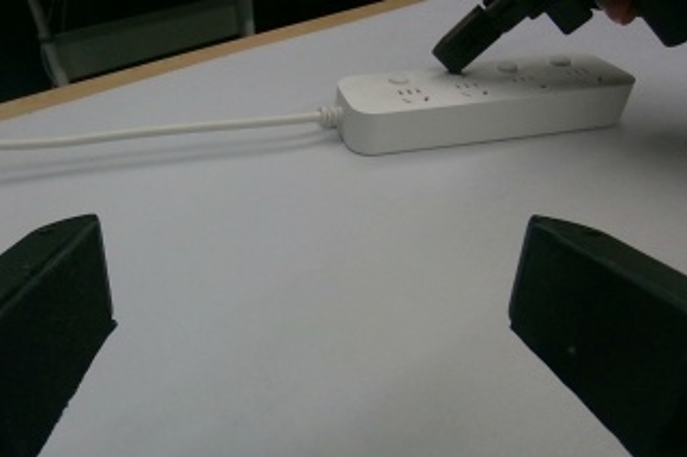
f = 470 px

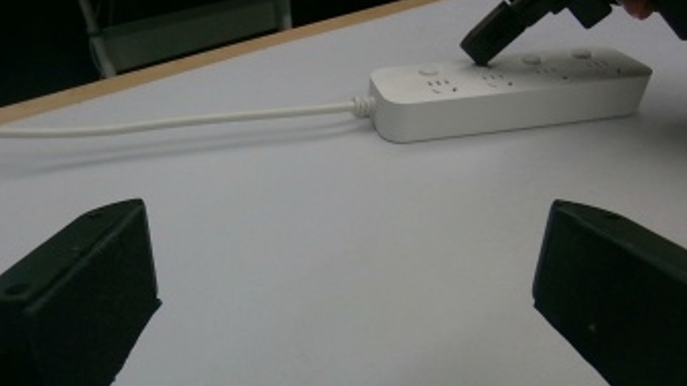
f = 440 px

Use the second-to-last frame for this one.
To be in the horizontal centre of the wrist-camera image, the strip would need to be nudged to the left.
